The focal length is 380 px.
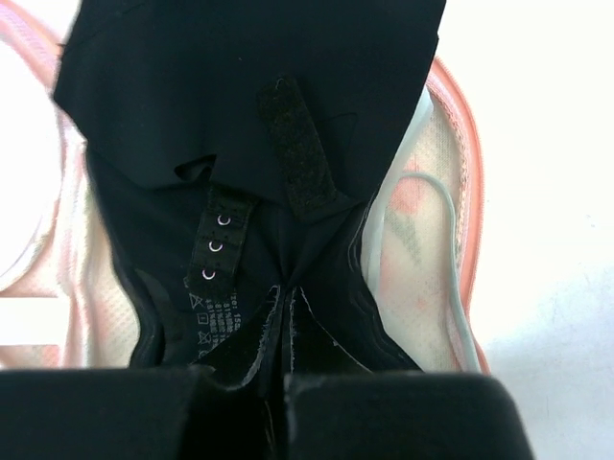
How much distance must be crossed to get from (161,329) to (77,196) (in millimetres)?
79

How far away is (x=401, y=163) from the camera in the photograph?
0.171m

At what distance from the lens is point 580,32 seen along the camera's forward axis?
169 millimetres

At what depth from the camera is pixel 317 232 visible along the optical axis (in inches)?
5.43

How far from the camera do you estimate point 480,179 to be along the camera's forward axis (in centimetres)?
17.0

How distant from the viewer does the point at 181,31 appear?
13.3 centimetres

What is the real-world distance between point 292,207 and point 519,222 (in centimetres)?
11.1

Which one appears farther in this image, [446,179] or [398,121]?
[446,179]

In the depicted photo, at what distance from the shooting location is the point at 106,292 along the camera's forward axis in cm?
18.4

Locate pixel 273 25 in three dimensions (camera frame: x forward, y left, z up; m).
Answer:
(0.130, 0.014, 0.073)

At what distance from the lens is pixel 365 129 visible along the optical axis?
5.21 inches

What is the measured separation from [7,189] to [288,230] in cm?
15.8

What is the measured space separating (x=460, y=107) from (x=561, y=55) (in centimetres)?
5.6

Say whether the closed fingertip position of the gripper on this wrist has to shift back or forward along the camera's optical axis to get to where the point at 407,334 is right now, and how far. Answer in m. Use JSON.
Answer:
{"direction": "forward", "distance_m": 0.029}

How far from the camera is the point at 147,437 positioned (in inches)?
1.18

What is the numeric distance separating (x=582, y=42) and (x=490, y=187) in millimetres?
77

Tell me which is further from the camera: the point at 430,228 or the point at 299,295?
the point at 430,228

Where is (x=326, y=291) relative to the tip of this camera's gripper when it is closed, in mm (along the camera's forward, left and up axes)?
(3, -14, 1)

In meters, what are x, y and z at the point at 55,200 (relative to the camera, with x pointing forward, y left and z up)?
(0.178, 0.124, 0.016)

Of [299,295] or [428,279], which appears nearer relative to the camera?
[299,295]

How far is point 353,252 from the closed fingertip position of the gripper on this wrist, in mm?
31

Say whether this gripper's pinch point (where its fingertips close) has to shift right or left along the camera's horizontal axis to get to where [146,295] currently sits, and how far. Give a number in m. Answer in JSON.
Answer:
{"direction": "left", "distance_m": 0.061}

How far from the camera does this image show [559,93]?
17.0 centimetres

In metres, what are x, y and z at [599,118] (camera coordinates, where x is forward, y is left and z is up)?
(0.168, -0.130, 0.052)

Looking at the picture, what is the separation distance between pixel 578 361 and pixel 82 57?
248mm
